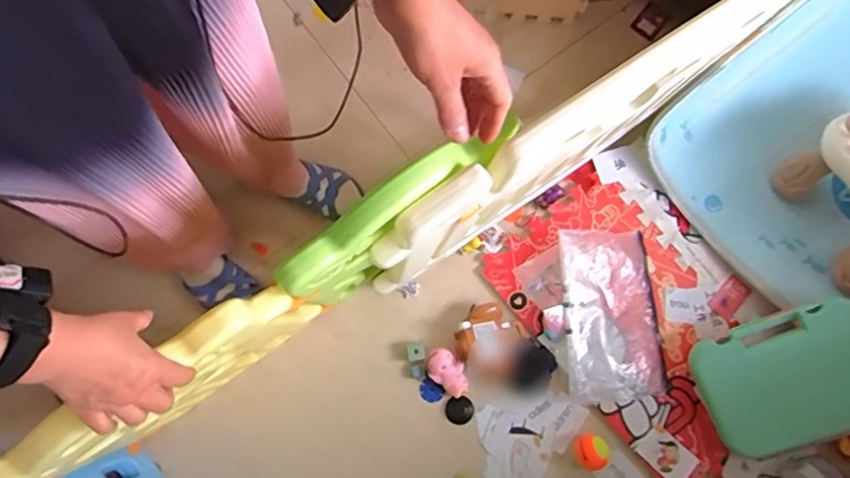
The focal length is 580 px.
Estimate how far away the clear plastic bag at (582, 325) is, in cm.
113.1
